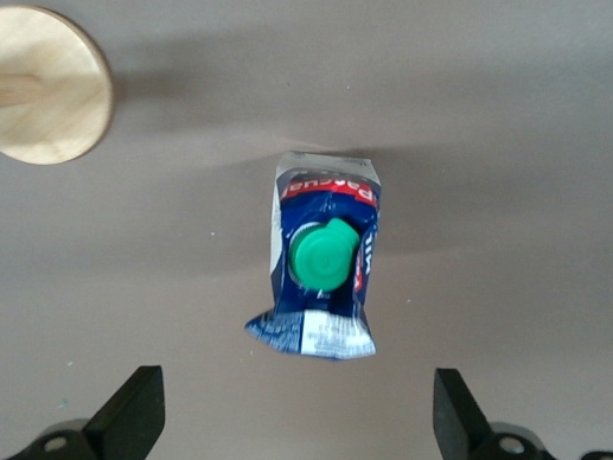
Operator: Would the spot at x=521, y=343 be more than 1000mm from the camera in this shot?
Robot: nope
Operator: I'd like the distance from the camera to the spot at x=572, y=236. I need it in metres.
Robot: 0.41m
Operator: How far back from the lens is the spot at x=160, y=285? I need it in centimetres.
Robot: 44cm
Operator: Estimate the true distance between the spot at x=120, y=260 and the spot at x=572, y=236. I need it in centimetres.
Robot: 42cm
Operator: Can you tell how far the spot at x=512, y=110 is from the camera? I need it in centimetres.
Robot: 38cm
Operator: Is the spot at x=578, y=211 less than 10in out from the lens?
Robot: nope
